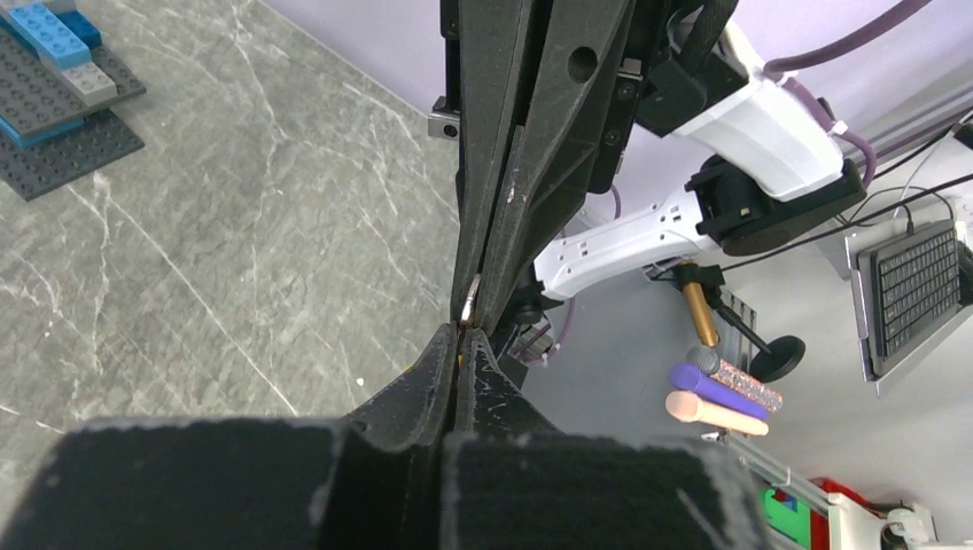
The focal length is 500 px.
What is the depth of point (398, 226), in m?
0.703
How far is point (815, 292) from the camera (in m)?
1.123
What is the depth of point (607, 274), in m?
0.549
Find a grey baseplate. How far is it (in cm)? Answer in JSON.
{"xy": [41, 166], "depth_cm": 51.5}
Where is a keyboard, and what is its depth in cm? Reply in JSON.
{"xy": [913, 262], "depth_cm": 61.6}
